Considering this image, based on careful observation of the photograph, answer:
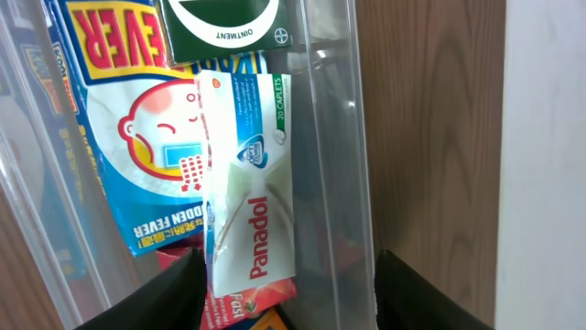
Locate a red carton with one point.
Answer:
(233, 299)

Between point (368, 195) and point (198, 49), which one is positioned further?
point (368, 195)

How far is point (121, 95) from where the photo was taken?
153mm

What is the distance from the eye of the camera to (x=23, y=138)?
0.16m

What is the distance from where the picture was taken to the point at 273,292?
8.40 inches

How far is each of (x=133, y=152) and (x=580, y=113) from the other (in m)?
0.40

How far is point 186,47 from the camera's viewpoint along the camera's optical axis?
0.455 ft

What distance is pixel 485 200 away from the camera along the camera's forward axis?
40.0 centimetres

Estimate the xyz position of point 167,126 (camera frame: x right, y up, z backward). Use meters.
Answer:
(-0.069, 0.021, -0.166)

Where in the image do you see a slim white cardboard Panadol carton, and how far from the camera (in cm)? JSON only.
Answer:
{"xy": [248, 184], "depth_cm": 16.0}

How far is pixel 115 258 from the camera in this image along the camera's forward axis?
19.3 centimetres

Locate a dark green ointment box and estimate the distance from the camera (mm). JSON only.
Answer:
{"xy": [230, 23], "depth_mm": 144}

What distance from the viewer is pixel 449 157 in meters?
0.34

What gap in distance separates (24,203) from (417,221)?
34.7 centimetres

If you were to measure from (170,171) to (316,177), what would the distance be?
0.13 metres

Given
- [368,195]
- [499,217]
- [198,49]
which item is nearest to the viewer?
[198,49]

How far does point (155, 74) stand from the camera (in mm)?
156

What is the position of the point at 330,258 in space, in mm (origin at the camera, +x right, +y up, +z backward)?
(39, -91, -285)

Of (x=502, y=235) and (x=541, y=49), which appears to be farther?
(x=502, y=235)

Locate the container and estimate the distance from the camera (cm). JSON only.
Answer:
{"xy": [334, 137], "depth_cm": 26.0}

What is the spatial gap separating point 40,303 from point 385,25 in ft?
1.08
